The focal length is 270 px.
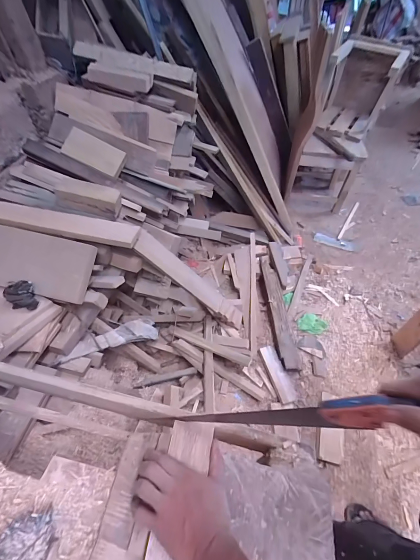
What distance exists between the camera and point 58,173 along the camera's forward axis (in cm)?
101.0

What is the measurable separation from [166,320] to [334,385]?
0.845m

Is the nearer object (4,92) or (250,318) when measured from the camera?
(4,92)

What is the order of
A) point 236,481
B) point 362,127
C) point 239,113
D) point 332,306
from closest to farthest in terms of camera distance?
point 236,481
point 239,113
point 332,306
point 362,127

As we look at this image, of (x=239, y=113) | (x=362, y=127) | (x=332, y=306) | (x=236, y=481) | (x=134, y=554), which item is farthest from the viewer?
(x=362, y=127)

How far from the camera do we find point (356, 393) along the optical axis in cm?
126.8

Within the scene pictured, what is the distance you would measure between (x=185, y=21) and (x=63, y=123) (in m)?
0.652

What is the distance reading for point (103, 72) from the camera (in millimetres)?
1080

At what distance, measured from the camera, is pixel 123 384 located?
1135mm

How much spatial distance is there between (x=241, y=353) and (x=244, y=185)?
1.055 m

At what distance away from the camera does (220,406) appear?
1061mm

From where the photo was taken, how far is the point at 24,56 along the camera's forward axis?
960 mm

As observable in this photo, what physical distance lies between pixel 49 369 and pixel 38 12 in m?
1.311

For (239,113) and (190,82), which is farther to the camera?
(239,113)

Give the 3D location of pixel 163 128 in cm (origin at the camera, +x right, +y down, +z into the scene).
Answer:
(-19.6, -64.6, 115.2)

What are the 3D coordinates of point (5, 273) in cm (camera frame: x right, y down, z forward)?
(-63.5, -2.1, 84.0)

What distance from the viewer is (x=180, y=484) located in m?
0.407

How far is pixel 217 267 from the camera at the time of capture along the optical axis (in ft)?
5.481

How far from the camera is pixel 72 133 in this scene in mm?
1003

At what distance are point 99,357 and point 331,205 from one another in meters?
2.095

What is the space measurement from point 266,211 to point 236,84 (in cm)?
79.1

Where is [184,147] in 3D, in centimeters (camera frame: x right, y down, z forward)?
(-11.7, -61.6, 125.6)

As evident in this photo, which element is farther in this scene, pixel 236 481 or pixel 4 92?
pixel 4 92
